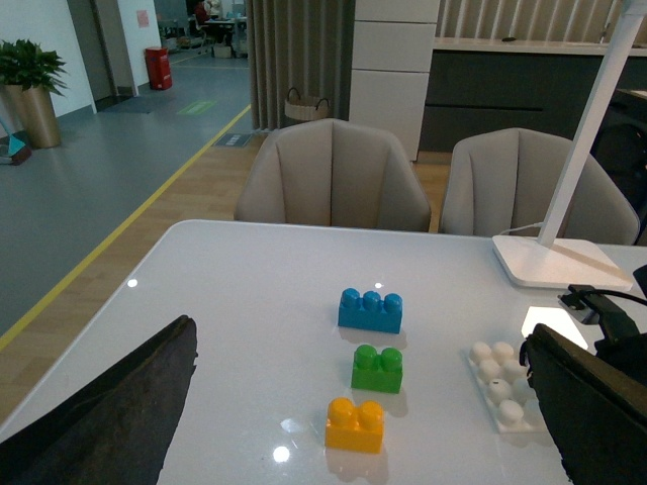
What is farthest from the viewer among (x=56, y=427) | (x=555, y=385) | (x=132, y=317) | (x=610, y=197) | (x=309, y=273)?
(x=610, y=197)

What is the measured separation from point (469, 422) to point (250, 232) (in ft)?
1.915

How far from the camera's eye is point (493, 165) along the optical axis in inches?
39.62

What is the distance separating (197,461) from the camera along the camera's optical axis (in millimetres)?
439

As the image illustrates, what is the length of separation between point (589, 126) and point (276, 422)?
2.338 ft

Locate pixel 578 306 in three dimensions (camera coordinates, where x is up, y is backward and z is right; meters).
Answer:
(-0.072, -0.494, 0.316)

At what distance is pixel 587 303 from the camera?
47.5 centimetres

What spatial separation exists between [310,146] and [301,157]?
0.036 metres

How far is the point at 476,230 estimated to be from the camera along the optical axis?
3.306 ft

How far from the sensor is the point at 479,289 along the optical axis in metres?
0.731

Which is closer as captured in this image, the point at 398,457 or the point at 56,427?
the point at 56,427

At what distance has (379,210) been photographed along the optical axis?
1016mm

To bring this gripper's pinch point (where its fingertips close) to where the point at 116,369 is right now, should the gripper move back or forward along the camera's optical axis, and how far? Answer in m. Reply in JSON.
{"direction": "back", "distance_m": 0.024}

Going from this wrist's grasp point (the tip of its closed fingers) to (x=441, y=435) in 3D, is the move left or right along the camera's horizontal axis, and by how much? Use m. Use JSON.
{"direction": "right", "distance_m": 0.130}

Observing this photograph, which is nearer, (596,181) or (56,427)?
(56,427)

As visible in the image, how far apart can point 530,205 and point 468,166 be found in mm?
197

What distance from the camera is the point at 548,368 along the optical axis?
0.090 metres

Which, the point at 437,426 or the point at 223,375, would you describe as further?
the point at 223,375

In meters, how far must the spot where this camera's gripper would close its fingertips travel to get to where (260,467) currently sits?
0.403

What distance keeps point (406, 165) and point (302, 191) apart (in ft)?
0.866

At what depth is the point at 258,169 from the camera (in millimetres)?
990

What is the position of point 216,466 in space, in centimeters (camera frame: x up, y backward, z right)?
(-23.7, -43.4, -11.5)

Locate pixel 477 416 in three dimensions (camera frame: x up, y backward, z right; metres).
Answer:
(-0.206, -0.491, 0.190)

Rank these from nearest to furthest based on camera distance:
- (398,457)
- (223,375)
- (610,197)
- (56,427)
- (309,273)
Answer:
(56,427), (398,457), (223,375), (309,273), (610,197)

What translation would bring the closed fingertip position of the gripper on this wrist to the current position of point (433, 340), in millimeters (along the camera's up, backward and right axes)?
(-117, -508, 159)

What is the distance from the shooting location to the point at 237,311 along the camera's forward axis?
0.661 m

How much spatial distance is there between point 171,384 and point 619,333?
471 mm
